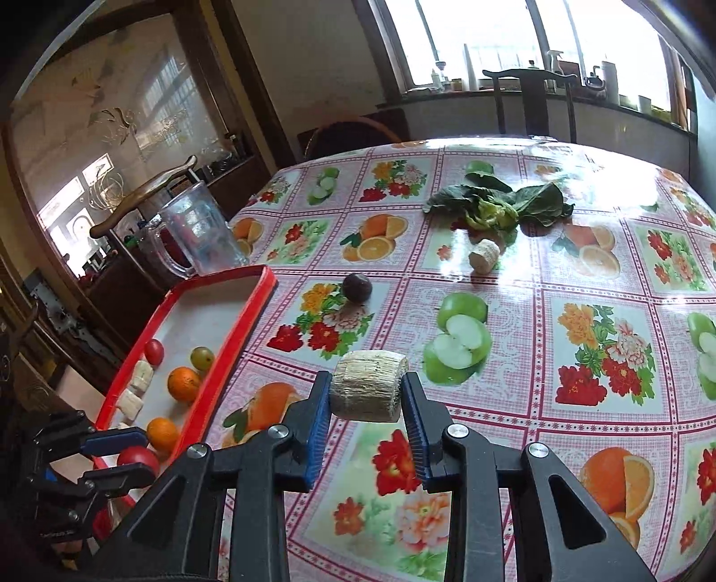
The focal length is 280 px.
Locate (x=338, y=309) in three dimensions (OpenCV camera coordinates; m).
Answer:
(-0.024, 0.001, 0.260)

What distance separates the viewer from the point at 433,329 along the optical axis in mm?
212

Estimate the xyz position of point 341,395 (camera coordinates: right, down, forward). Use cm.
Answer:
(-0.9, 3.5, 10.6)

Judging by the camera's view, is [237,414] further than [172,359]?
No

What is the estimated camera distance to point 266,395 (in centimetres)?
21.2

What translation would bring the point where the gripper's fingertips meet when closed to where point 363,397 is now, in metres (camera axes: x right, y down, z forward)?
(-0.002, -0.002, -0.025)

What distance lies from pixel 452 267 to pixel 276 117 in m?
1.786

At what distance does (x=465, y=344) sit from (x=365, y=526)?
0.143m

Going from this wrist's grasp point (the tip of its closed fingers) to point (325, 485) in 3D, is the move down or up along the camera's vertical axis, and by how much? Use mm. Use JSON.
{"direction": "down", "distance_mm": 76}

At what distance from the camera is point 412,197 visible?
34.8 centimetres

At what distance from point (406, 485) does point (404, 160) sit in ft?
1.376

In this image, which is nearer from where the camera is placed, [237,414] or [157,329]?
[237,414]

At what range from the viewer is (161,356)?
28.7 centimetres

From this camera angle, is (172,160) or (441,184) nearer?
(441,184)

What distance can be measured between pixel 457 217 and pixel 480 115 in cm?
125.6

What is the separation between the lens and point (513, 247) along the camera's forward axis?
243 millimetres

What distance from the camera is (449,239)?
281 millimetres

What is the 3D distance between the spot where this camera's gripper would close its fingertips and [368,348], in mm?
90

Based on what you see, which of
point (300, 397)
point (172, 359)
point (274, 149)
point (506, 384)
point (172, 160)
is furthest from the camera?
point (274, 149)

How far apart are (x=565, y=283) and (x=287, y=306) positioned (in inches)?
10.86

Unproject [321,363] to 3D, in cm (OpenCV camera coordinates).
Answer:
(-3.5, 4.5, 22.0)

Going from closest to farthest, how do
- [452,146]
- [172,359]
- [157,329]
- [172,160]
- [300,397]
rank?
[300,397]
[172,359]
[157,329]
[452,146]
[172,160]

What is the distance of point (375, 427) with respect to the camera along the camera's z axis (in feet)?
0.557

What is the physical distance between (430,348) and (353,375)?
0.107 m

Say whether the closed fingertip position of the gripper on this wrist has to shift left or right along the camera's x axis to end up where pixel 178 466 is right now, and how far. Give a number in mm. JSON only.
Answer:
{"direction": "left", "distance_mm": 54}

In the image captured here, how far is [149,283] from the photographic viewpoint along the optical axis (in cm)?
62.2

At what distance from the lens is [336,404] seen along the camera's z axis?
10.7 cm
